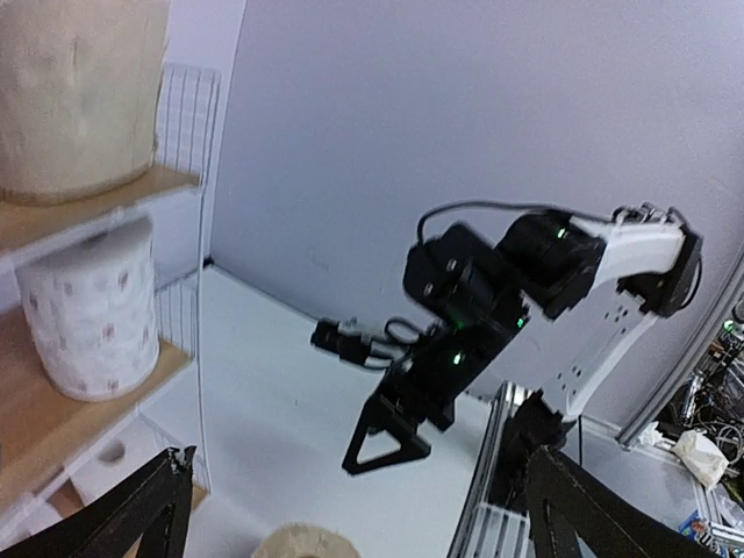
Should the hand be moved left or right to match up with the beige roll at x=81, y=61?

Going by the photo, left.

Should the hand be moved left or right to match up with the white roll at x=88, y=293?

Going by the photo, left.

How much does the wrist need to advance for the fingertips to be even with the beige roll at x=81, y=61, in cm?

Approx. 10.6 centimetres.

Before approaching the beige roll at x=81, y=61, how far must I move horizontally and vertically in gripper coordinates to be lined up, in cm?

Move 13.4 centimetres to the left and 12.0 centimetres up.

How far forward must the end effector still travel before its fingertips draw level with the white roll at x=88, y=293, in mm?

117 millimetres from the fingertips.

